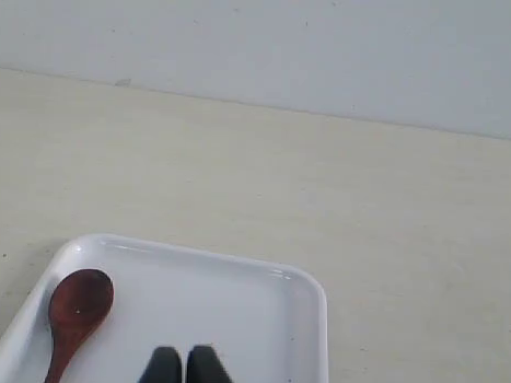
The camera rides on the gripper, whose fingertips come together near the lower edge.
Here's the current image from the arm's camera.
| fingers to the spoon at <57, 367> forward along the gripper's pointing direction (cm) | 17.6 |
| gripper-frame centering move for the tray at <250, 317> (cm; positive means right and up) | (4.4, -11.2) |
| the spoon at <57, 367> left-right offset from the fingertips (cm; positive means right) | -7.8 |
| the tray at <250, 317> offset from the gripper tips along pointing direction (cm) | 23.2 |
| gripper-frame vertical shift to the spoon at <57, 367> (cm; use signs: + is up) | -11.4 |
